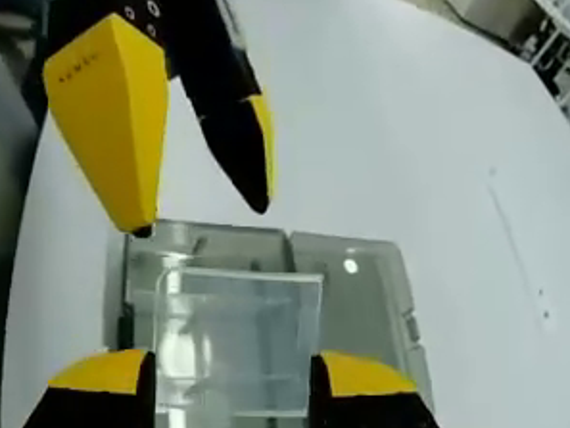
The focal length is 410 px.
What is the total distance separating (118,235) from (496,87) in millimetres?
824

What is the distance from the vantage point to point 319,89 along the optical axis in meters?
0.488

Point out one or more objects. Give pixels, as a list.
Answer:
- clear divider (235,327)

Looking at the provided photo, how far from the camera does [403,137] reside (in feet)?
1.673

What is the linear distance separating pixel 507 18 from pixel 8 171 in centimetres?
431.8

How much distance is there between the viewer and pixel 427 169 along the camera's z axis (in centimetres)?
49.5

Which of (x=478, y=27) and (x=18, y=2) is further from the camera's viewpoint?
(x=478, y=27)

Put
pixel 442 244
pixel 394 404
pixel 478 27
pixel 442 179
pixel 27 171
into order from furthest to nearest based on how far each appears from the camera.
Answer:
pixel 478 27, pixel 442 179, pixel 442 244, pixel 27 171, pixel 394 404

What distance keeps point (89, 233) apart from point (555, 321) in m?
0.578

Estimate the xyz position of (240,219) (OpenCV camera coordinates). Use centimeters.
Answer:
(-3.7, 0.5, 34.4)

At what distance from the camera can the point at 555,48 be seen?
3.114 meters

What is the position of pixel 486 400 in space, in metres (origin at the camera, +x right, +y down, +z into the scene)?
(0.213, 0.196, 0.354)

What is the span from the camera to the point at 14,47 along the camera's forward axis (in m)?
0.826

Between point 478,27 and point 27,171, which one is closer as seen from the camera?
point 27,171

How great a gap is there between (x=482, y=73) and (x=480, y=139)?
27.2cm

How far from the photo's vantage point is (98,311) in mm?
256

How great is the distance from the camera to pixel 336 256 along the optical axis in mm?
332

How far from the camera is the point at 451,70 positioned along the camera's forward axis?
0.708 metres
